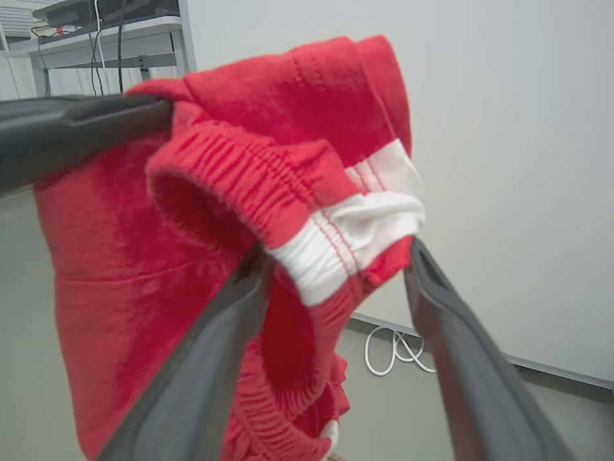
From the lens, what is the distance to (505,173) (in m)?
0.482

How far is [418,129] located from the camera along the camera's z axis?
0.525m

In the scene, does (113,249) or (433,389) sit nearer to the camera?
(113,249)

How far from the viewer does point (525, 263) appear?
0.520 m

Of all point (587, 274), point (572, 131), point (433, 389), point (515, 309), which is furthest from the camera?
point (433, 389)

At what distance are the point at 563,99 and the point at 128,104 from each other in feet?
1.800

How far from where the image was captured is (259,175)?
0.078 m

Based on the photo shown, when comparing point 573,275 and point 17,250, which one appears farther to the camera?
point 17,250

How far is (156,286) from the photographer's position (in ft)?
0.369

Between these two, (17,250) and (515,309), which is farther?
(17,250)

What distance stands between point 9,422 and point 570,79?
1.185 m

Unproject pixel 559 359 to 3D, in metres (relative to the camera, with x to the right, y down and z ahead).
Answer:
(0.496, 0.256, 0.552)

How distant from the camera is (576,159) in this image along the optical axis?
42.4 centimetres

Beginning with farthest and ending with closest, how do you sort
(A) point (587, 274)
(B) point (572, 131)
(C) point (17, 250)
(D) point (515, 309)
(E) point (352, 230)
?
(C) point (17, 250) > (D) point (515, 309) > (A) point (587, 274) > (B) point (572, 131) > (E) point (352, 230)

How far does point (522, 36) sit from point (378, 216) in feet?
1.671

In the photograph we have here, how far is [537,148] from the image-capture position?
44.6 centimetres

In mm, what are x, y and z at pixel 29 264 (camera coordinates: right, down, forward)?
(-1071, 132, 1284)

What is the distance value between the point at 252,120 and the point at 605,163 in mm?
561

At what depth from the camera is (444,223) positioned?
568 mm

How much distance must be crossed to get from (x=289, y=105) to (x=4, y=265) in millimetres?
1683

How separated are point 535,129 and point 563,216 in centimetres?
15.1

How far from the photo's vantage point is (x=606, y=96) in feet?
1.242

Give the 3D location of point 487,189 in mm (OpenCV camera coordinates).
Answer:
(311, -71, 508)
